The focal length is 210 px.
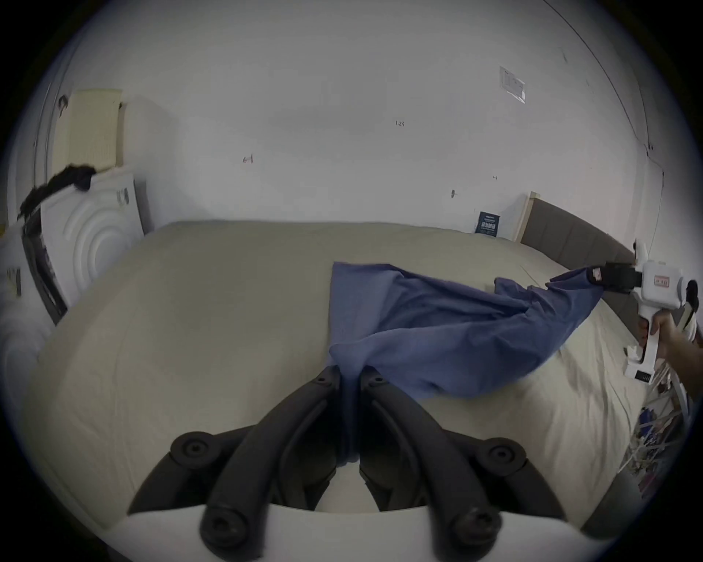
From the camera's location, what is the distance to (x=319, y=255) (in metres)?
0.55

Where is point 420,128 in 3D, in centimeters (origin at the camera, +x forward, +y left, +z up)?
(73.3, -30.5, 68.4)

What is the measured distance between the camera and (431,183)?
88.2 cm

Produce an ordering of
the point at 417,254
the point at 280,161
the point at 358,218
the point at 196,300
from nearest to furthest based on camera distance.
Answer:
the point at 196,300, the point at 417,254, the point at 280,161, the point at 358,218

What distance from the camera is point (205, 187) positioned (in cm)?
73.9

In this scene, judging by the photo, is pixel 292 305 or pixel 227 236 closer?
pixel 292 305

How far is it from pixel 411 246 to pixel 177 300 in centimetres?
67.2

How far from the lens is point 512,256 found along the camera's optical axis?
743 mm

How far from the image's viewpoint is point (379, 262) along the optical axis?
1.769ft

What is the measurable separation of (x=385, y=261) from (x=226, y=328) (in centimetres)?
40.9

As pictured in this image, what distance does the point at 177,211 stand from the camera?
2.496 feet

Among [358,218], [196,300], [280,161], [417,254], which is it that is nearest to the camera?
[196,300]

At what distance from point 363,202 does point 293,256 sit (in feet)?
1.70

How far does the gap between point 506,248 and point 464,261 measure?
45.8 cm

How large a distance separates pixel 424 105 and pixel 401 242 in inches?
26.27

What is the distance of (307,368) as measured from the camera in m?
0.26

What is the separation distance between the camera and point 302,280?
17.07 inches

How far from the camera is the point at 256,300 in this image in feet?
1.18

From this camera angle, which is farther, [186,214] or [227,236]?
[186,214]

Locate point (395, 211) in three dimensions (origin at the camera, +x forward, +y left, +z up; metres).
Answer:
(0.942, -0.210, 0.335)

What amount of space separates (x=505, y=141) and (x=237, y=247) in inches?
54.28

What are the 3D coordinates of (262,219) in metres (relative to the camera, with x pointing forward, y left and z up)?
(0.870, 0.411, 0.285)

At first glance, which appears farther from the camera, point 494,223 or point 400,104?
point 494,223
